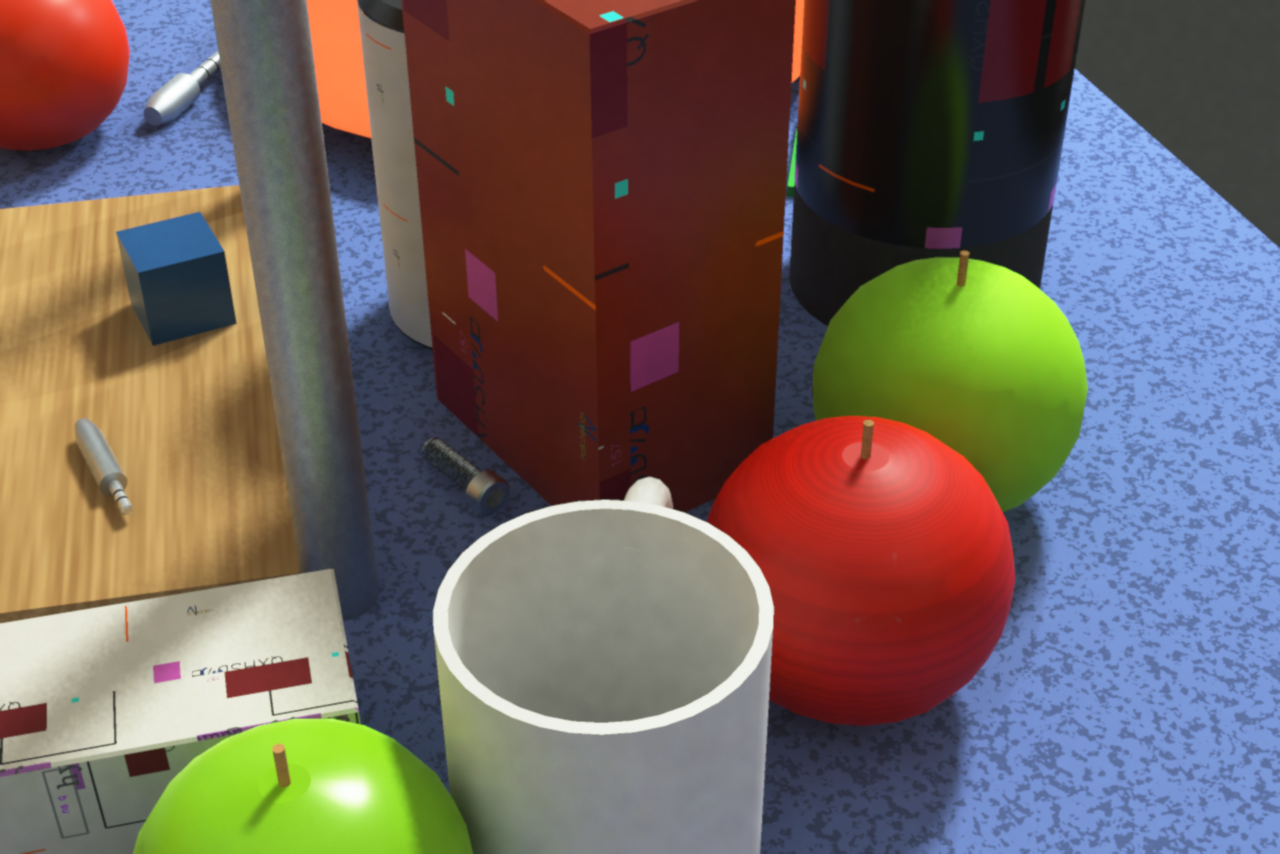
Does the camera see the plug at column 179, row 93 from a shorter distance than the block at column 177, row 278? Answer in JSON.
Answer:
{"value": false}
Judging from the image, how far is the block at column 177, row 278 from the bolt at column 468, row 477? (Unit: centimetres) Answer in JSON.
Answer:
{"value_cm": 12.4}
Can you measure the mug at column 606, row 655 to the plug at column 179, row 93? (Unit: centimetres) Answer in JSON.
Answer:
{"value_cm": 39.2}
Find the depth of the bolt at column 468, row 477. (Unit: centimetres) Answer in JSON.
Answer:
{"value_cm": 53.5}
